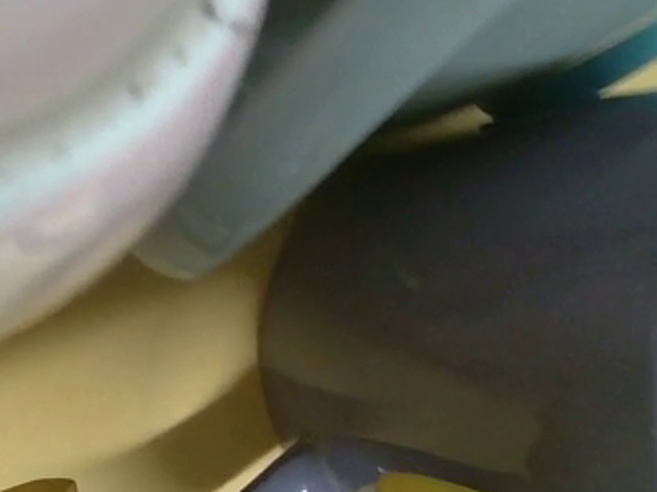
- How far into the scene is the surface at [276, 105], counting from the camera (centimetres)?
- 8.6 cm from the camera.
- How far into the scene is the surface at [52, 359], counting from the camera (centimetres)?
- 13.5 cm from the camera.
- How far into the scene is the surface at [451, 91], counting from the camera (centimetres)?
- 11.1 cm from the camera.
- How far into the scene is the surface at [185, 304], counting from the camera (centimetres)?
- 14.8 cm from the camera.
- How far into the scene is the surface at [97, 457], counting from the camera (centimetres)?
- 13.8 cm from the camera.
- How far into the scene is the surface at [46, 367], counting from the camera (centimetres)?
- 13.4 cm from the camera.
